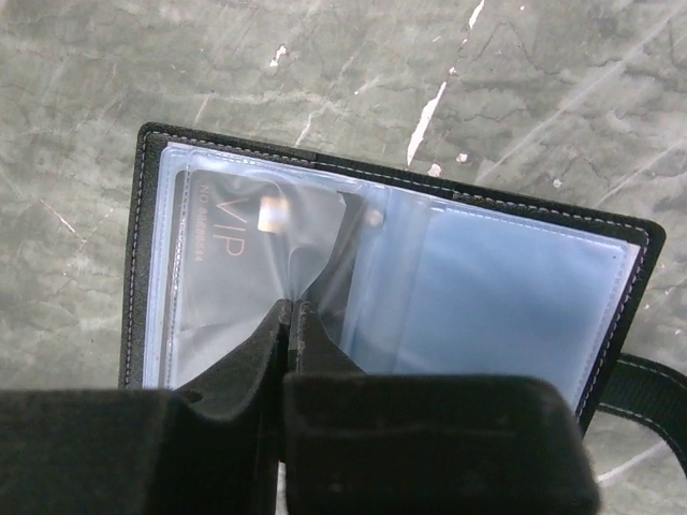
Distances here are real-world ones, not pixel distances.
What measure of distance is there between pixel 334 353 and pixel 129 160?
102 mm

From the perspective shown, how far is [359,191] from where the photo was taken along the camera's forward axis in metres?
0.144

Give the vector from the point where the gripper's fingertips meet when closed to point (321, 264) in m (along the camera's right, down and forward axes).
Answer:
(0.008, -0.016, 0.001)

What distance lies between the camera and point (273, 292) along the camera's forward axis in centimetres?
15.4

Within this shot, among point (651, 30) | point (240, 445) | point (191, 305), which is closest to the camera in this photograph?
point (240, 445)

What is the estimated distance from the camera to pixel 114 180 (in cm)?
15.5

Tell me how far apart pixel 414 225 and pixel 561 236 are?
42 millimetres

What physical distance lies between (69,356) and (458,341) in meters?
0.147

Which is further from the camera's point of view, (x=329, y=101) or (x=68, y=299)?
(x=68, y=299)

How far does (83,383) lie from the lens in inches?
7.01

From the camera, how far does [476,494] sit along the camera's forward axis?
3.0 cm

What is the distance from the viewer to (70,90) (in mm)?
148

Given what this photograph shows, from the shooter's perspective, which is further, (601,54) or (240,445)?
(601,54)

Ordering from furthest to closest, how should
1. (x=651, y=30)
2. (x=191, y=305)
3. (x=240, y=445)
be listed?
(x=191, y=305) → (x=651, y=30) → (x=240, y=445)

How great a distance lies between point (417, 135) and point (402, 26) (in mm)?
31

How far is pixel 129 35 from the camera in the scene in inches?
5.58

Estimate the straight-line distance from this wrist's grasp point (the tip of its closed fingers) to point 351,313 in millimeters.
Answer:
18

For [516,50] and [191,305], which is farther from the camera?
[191,305]

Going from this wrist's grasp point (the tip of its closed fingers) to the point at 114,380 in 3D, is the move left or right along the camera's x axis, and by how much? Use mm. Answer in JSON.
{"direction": "left", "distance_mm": 74}

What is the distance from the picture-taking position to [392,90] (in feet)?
0.458

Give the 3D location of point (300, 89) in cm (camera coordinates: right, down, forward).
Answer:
(-1.4, -5.1, 14.2)

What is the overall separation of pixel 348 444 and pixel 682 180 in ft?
0.488

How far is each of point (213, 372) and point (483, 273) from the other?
8.8 centimetres

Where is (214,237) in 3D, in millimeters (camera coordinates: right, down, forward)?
(-43, -7, 153)

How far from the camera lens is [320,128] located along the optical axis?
144mm

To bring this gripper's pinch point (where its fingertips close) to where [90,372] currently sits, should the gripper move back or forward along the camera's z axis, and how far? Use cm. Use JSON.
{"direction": "forward", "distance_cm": 2.8}

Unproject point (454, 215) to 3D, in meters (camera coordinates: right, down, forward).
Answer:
(0.033, -0.013, 0.142)
